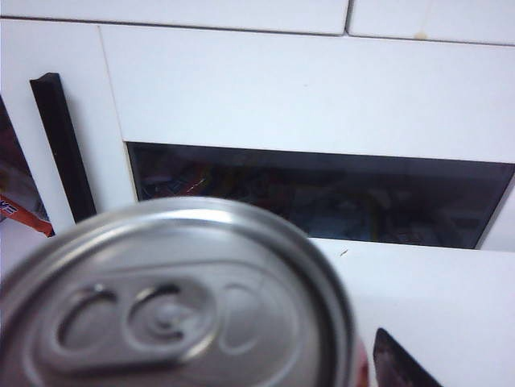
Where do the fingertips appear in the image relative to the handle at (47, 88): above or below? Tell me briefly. In the image, the fingertips are below the handle at (47, 88).
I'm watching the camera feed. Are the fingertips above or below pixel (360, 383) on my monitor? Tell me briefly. The fingertips appear above pixel (360, 383) in the photo.
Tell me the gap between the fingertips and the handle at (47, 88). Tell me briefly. About 17.5 cm.
